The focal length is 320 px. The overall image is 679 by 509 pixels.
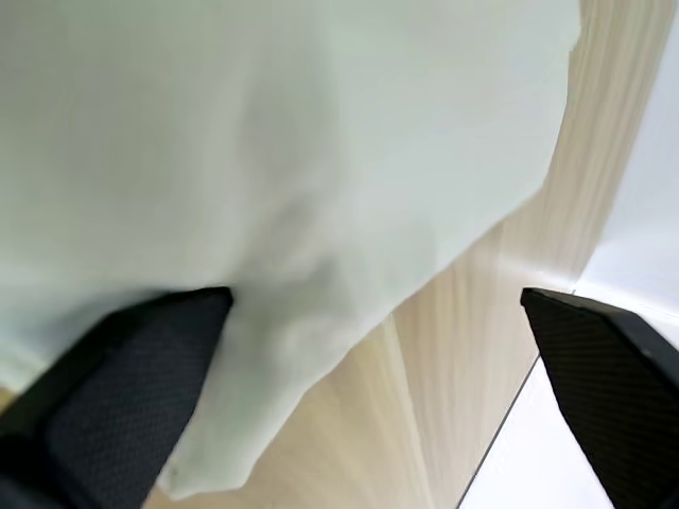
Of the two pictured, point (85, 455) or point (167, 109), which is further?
point (167, 109)

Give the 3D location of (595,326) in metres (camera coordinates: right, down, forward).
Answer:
(0.054, 0.012, 0.070)

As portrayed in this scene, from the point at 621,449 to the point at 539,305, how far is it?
38mm

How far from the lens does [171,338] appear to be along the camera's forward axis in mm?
73

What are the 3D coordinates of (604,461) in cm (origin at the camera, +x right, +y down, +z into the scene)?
(5.6, 4.1, 6.9)

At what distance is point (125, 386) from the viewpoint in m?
0.060

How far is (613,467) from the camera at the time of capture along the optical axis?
0.066 metres

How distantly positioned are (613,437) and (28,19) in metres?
0.147

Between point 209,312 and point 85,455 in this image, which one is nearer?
point 85,455

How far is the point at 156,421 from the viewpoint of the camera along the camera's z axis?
69 millimetres

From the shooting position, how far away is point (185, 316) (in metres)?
0.078

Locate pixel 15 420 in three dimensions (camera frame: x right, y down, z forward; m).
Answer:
(-0.050, 0.022, 0.047)

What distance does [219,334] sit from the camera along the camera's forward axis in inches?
3.55

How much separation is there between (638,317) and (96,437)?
0.105 meters

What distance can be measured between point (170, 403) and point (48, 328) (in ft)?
0.137

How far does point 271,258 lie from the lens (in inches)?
4.37

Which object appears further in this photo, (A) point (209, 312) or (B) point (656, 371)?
(A) point (209, 312)

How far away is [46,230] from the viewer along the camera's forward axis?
0.079m

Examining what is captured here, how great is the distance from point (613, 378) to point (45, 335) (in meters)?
0.134

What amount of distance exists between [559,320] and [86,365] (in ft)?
0.338

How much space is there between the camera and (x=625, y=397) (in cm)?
6.3
